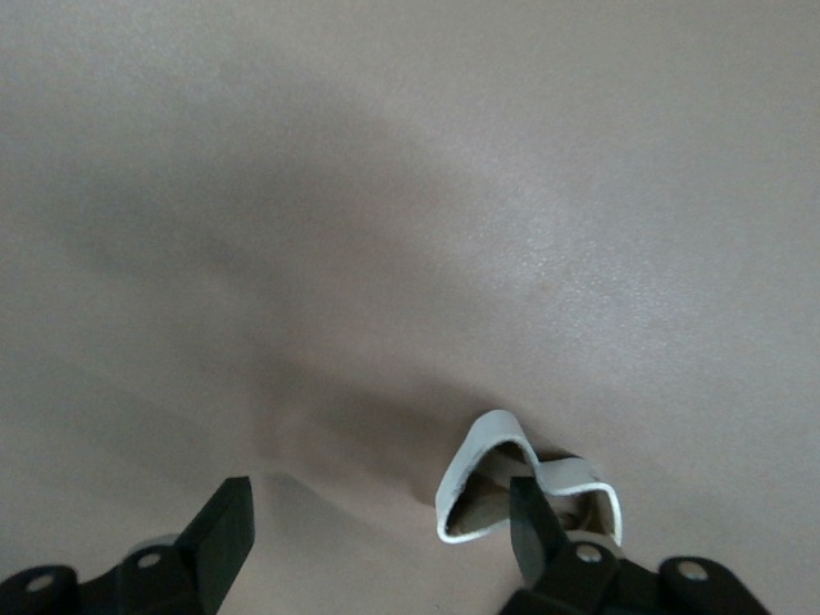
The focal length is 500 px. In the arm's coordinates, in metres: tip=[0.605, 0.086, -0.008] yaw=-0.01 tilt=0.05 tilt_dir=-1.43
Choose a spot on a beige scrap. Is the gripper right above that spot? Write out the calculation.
Beige scrap: pixel (493, 468)
Going straight down, the gripper lands at: (380, 489)
Offset right in the image ≈ 0.036 m
Offset up in the image ≈ 0.010 m
Image right, in the arm's axes = (cos(yaw), sin(yaw)) = (cos(-0.01), sin(-0.01)) = (1.000, -0.010)
Image up, in the arm's axes = (-sin(yaw), cos(yaw)) = (0.010, 1.000)
Move = offset right × image right + offset up × image up = 0.036 × (1.000, -0.010) + 0.010 × (0.010, 1.000) = (0.036, 0.010) m
New position = tip + move = (0.605, 0.086) + (0.036, 0.010) = (0.641, 0.096) m
Length of the move = √(0.036² + 0.010²) = 0.037 m
Lined up (within 0.02 m)? 0.037 ≥ 0.02, so no
